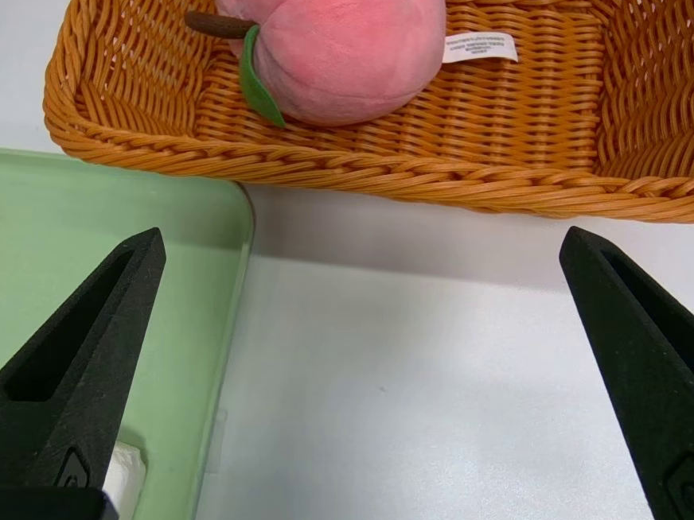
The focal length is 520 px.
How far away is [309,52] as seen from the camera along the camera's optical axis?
0.739 ft

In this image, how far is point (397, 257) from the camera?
28.2 cm

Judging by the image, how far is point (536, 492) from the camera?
0.245 meters

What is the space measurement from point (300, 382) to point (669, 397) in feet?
0.664

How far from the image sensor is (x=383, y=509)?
24.5 centimetres

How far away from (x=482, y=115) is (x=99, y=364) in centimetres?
25.7

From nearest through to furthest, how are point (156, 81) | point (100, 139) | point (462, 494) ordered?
point (100, 139)
point (462, 494)
point (156, 81)

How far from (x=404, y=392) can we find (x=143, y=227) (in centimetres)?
17.2

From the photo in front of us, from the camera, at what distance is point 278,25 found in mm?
227

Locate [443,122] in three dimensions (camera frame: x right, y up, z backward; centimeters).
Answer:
(5.3, 7.6, -28.9)

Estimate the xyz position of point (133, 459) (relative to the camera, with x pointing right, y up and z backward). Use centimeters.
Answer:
(-10.1, -9.5, -23.6)

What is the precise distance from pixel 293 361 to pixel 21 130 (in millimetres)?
233

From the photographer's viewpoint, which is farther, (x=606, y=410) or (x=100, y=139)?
(x=606, y=410)

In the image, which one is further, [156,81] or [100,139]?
[156,81]

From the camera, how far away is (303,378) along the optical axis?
26.5 centimetres

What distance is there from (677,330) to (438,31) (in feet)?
0.647

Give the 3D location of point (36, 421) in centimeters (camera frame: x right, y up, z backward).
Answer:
(-4.1, -2.2, -6.6)

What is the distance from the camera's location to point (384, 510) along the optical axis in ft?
0.803

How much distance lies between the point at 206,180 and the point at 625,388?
252 mm

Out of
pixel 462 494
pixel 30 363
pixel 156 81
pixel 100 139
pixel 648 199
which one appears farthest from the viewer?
pixel 156 81

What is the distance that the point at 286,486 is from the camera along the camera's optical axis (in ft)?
0.819

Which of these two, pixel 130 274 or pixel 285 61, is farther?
pixel 285 61

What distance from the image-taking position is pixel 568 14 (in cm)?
30.2
